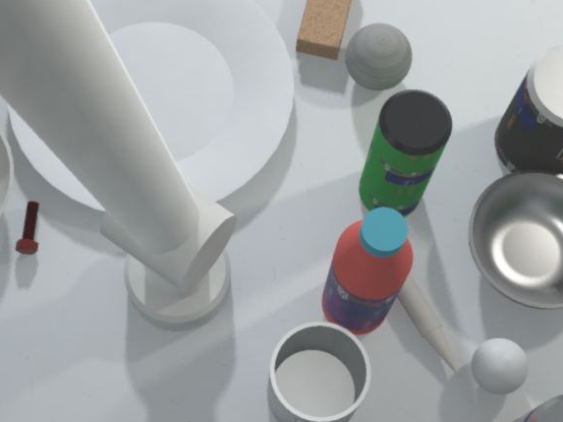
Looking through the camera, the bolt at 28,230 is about 77.5 cm away.
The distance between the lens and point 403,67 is 81.0 cm.
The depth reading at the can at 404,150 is 68.3 cm.
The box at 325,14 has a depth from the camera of 85.0 cm.
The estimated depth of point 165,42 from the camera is 85.3 cm.
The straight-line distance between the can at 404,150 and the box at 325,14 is 21.8 cm.
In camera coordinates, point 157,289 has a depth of 72.5 cm.
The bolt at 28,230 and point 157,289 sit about 12.8 cm from each other.
